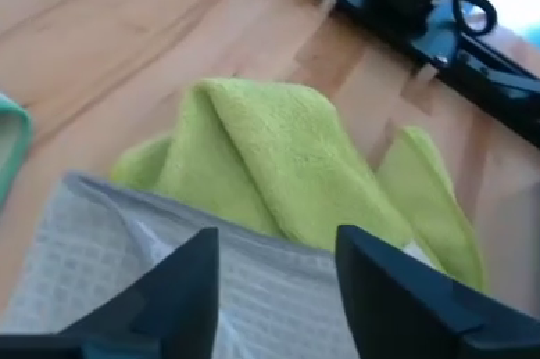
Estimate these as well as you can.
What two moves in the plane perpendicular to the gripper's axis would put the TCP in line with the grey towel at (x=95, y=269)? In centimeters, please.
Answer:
6.7 centimeters left, then 4.6 centimeters down.
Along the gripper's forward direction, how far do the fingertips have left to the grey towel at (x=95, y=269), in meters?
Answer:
Approx. 0.062 meters.
